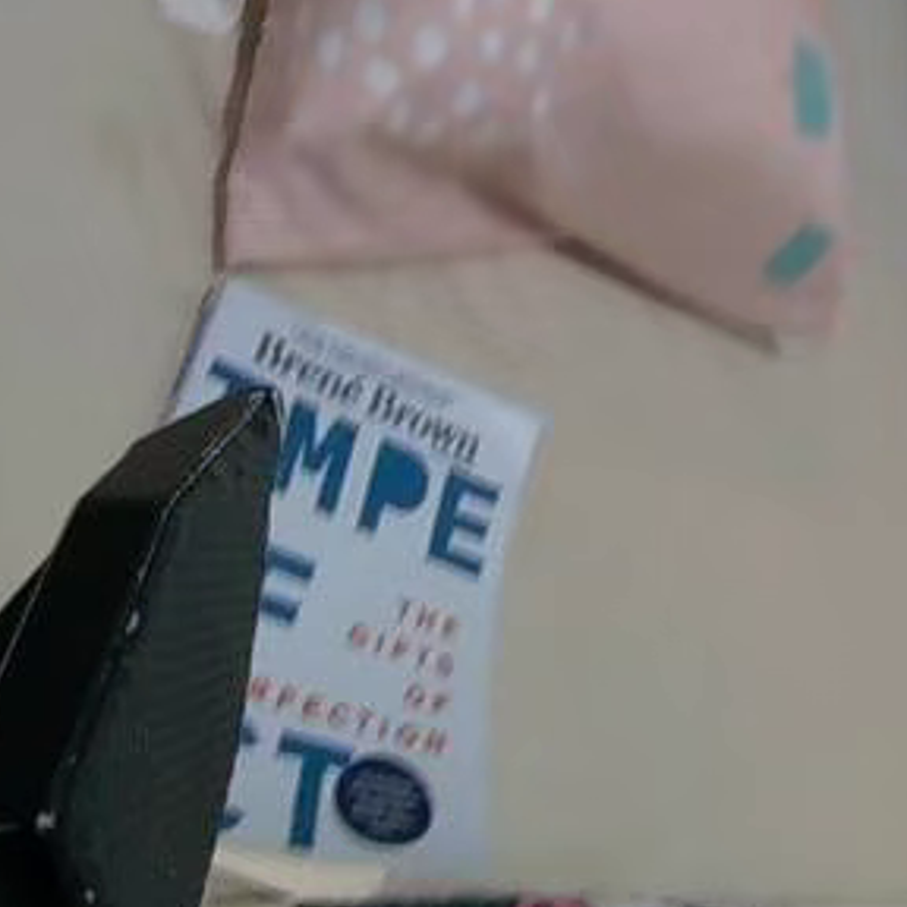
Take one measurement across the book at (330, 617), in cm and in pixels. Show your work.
True span: about 20.8 cm
Opposite edges: (297, 890), (365, 339)
Span in pixels = sqrt((365 - 297)^2 + (890 - 339)^2) = 555 px
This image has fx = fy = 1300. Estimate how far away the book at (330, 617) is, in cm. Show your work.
Depth = focal length * true span / span in pixels = 1300 * 20.8 / 555 = 48.7 cm
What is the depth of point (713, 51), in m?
0.641
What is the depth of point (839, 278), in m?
0.801
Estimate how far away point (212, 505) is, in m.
0.095
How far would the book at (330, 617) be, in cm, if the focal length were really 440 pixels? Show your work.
Depth = focal length * true span / span in pixels = 440 * 20.8 / 555 = 16.5 cm
